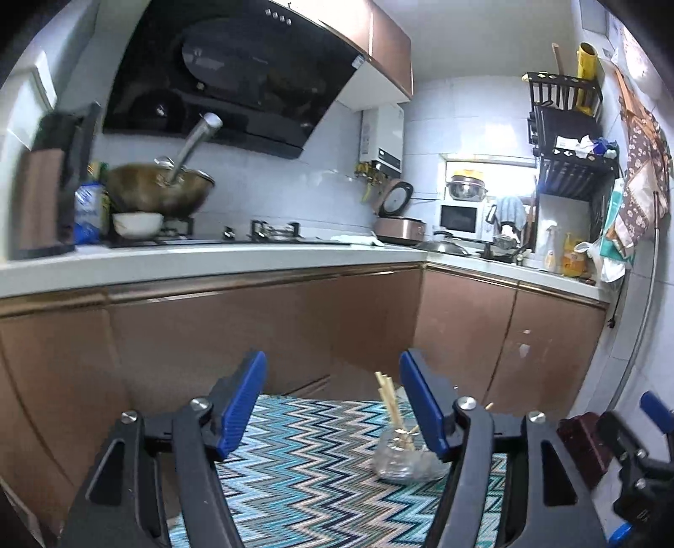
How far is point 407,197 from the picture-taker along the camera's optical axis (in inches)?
65.02

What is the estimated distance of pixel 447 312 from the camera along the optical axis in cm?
109.3

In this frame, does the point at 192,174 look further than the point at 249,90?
No

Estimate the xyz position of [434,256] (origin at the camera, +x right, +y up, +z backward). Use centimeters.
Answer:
(45.7, 12.6, -110.7)

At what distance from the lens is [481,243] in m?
1.391

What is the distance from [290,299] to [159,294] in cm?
29.9

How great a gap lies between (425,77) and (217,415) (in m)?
2.275

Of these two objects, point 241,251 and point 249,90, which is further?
point 249,90

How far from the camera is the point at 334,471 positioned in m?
0.361

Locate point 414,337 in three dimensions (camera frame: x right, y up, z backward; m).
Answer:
(0.400, -0.264, -1.216)

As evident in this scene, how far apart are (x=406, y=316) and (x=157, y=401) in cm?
98.9

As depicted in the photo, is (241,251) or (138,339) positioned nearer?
(138,339)

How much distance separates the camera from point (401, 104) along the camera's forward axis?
1.635 m

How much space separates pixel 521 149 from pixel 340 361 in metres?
1.648

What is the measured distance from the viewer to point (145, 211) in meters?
0.470

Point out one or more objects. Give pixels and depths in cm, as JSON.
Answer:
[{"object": "caddy", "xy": [399, 459], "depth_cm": 32.6}]

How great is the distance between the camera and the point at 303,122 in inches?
37.79

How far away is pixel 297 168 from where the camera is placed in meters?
1.190
